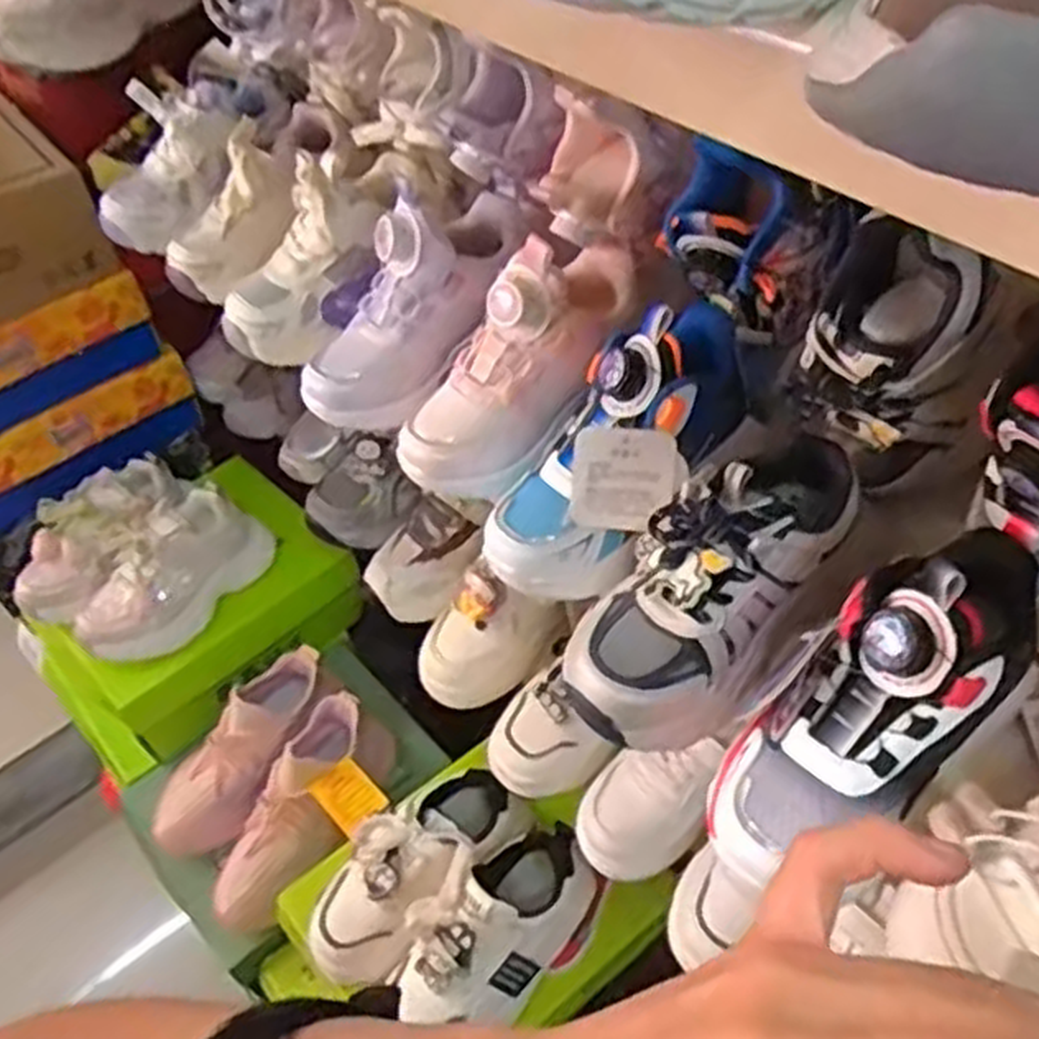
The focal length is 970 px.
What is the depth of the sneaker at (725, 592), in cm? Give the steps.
Edge pixels: (815, 436), (606, 739)
Actual span across the view ≈ 17.5 cm
Span in the image = √((815 − 606)² + (739 − 436)²) = 368 px
Distance = focal length × actual span / span in the image = 970 × 17.5 / 368 = 46.1 cm
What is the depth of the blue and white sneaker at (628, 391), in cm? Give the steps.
Edge pixels: (727, 313), (516, 592)
Actual span across the view ≈ 18.7 cm
Span in the image = √((727 − 516)² + (592 − 313)²) = 350 px
Distance = focal length × actual span / span in the image = 970 × 18.7 / 350 = 51.8 cm
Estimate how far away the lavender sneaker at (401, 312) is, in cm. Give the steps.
Edge pixels: (481, 192), (350, 430)
Actual span across the view ≈ 16.9 cm
Span in the image = √((481 − 350)² + (430 − 192)²) = 272 px
Distance = focal length × actual span / span in the image = 970 × 16.9 / 272 = 60.3 cm
